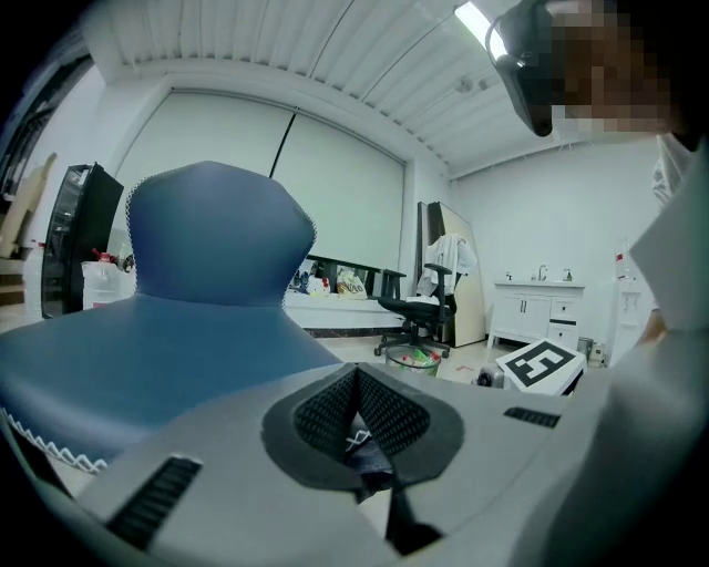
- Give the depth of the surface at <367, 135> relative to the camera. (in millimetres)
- 1875 mm
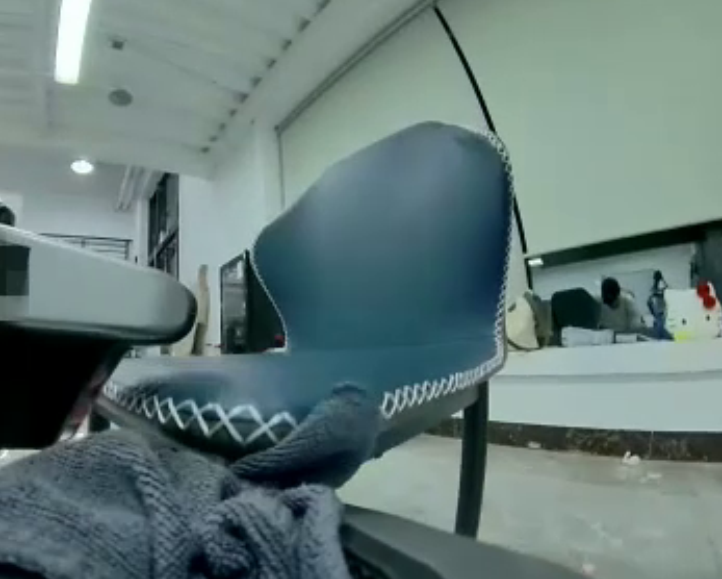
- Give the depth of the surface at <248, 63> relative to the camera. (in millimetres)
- 2444 mm
